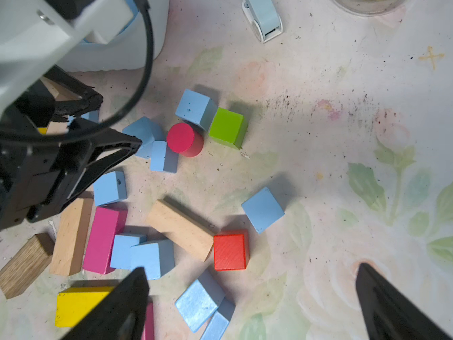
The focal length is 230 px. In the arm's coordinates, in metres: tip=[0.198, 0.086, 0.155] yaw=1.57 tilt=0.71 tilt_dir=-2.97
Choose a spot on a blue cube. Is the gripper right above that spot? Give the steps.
Blue cube: pixel (262, 209)
Spot straight below the gripper: (269, 231)
Offset right in the image ≈ -0.004 m
Offset up in the image ≈ 0.022 m
Image right, in the arm's axes = (cos(yaw), sin(yaw)) = (cos(1.57), sin(1.57)) = (0.001, 1.000)
Image up, in the arm's axes = (-sin(yaw), cos(yaw)) = (-1.000, 0.001)
Move = offset right · image right + offset up · image up = -0.004 · (0.001, 1.000) + 0.022 · (-1.000, 0.001) = (-0.022, -0.004) m
Goal = tip + move = (0.198, 0.086) + (-0.022, -0.004) = (0.176, 0.082) m
Length of the move = √((-0.022)² + (-0.004)²) = 0.022 m
Lined up (within 0.02 m)? 0.022 ≥ 0.02, so no
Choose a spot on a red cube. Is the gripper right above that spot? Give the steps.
Red cube: pixel (231, 241)
Spot straight below the gripper: (269, 231)
Offset right in the image ≈ -0.034 m
Offset up in the image ≈ -0.006 m
Image right, in the arm's axes = (cos(yaw), sin(yaw)) = (cos(1.57), sin(1.57)) = (0.001, 1.000)
Image up, in the arm's axes = (-sin(yaw), cos(yaw)) = (-1.000, 0.001)
Move = offset right · image right + offset up · image up = -0.034 · (0.001, 1.000) + (-0.006) · (-1.000, 0.001) = (0.006, -0.034) m
Goal = tip + move = (0.198, 0.086) + (0.006, -0.034) = (0.204, 0.052) m
Length of the move = √(0.006² + (-0.034)²) = 0.035 m
Lined up (within 0.02 m)? 0.035 ≥ 0.02, so no
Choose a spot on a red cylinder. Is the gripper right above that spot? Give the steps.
Red cylinder: pixel (183, 138)
Spot straight below the gripper: (269, 231)
Offset right in the image ≈ -0.085 m
Offset up in the image ≈ 0.086 m
Image right, in the arm's axes = (cos(yaw), sin(yaw)) = (cos(1.57), sin(1.57)) = (0.001, 1.000)
Image up, in the arm's axes = (-sin(yaw), cos(yaw)) = (-1.000, 0.001)
Move = offset right · image right + offset up · image up = -0.085 · (0.001, 1.000) + 0.086 · (-1.000, 0.001) = (-0.086, -0.085) m
Goal = tip + move = (0.198, 0.086) + (-0.086, -0.085) = (0.112, 0.001) m
Length of the move = √((-0.086)² + (-0.085)²) = 0.121 m
Lined up (within 0.02 m)? 0.121 ≥ 0.02, so no
